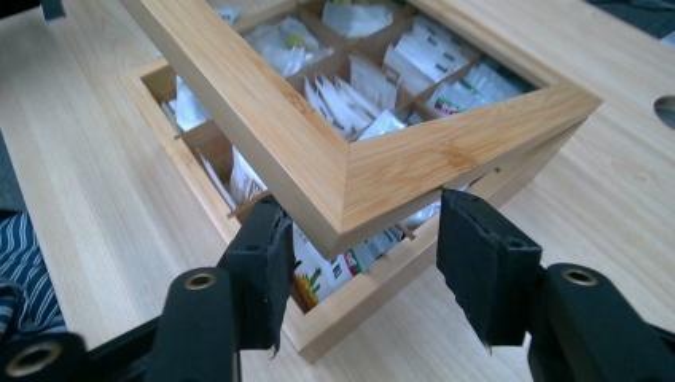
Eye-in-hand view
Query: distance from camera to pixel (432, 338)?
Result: 8.9 inches
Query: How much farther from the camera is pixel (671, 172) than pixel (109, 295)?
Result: 1.8 inches
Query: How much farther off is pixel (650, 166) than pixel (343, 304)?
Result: 5.1 inches
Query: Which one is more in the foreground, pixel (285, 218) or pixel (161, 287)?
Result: Pixel (285, 218)
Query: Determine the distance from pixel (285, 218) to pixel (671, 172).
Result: 13.9 inches
